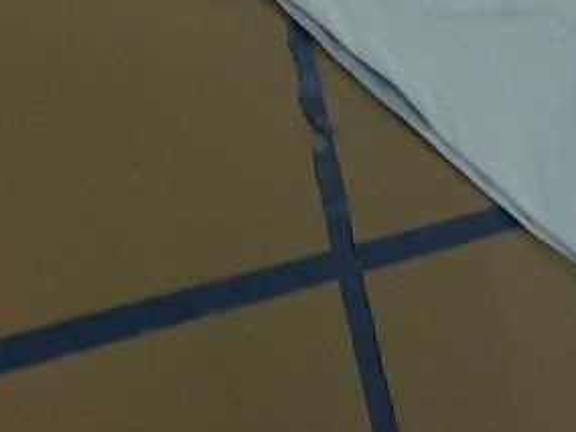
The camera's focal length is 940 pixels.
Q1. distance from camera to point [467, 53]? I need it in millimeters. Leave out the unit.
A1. 348

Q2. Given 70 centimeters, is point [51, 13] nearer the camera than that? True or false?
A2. True

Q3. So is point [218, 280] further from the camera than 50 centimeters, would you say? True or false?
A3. False

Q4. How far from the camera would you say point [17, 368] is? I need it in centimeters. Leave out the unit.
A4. 27.2

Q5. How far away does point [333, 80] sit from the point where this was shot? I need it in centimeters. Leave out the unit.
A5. 32.5

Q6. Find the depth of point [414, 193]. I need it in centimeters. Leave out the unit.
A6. 33.4

